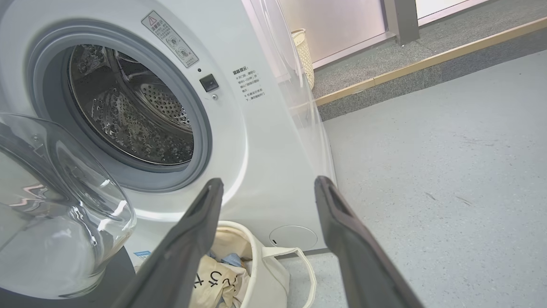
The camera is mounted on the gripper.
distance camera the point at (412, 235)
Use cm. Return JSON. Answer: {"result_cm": 53.6}
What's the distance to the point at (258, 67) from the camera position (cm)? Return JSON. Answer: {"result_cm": 31.2}
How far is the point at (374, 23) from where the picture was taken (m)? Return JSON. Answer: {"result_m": 1.129}
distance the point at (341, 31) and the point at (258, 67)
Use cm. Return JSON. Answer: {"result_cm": 104.1}
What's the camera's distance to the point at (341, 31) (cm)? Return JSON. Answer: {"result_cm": 115.7}
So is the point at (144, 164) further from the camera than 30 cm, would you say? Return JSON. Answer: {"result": true}
